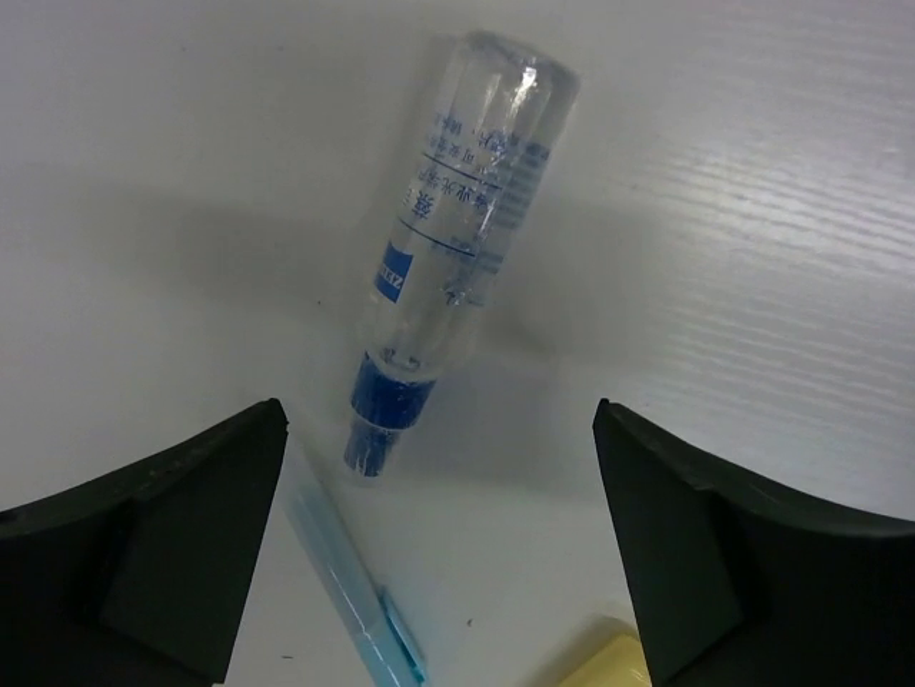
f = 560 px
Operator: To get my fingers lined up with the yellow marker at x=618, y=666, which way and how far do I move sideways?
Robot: right 6 centimeters
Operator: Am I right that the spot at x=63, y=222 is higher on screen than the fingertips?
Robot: yes
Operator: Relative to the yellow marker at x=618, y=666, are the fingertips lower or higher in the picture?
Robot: higher
